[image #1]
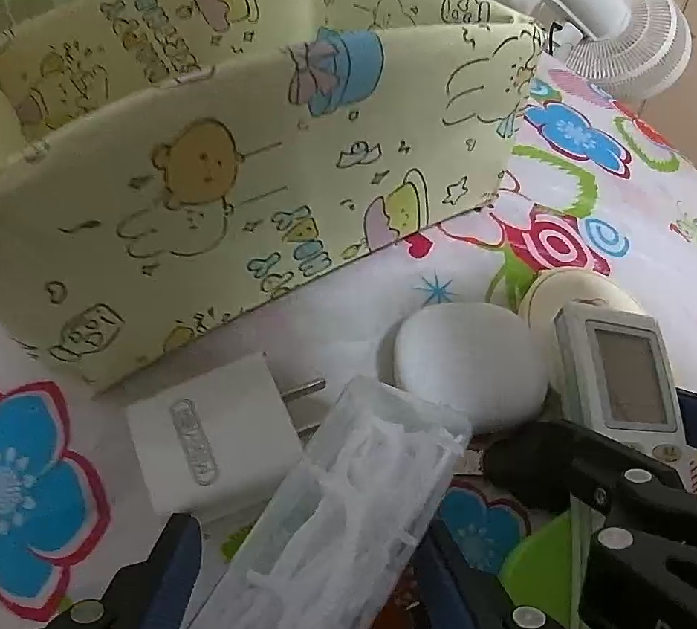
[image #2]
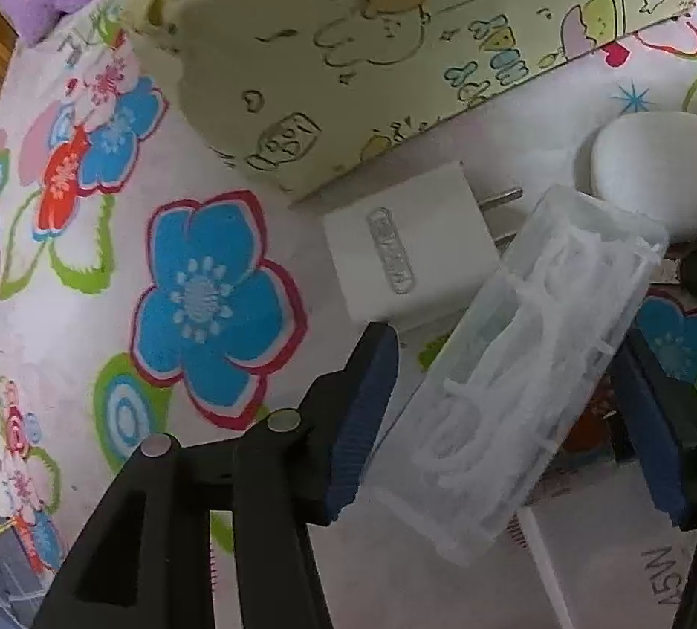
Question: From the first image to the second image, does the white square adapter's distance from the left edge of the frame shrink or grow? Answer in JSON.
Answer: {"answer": "grow"}

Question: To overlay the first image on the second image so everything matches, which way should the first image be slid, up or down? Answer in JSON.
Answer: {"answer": "up"}

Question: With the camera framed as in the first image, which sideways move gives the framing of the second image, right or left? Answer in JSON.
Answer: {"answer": "left"}

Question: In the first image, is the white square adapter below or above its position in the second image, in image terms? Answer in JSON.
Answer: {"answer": "below"}

